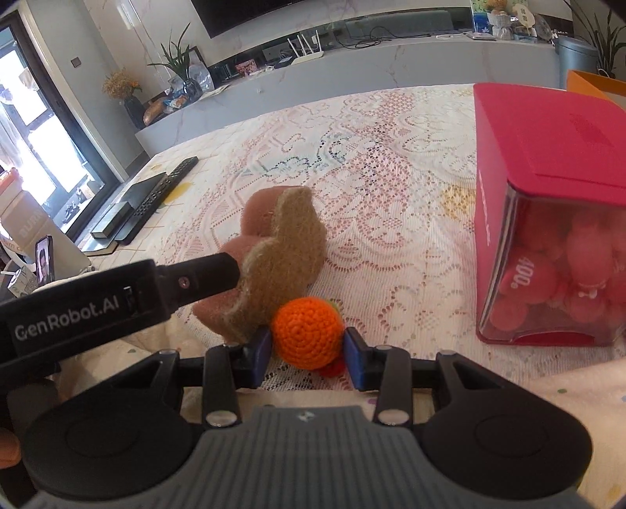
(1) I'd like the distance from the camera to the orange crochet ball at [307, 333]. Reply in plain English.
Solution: The orange crochet ball at [307, 333] has a depth from the camera of 0.120 m.
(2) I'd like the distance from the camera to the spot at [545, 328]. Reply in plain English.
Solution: The spot at [545, 328] has a depth from the camera of 0.121 m.
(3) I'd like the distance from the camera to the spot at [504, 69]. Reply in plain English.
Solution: The spot at [504, 69] has a depth from the camera of 1.031 m.
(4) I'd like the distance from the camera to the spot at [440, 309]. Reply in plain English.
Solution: The spot at [440, 309] has a depth from the camera of 0.175 m.
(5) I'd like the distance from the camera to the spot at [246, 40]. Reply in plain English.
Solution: The spot at [246, 40] has a depth from the camera of 1.509 m.
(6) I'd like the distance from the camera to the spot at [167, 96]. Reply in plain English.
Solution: The spot at [167, 96] has a depth from the camera of 1.870 m.
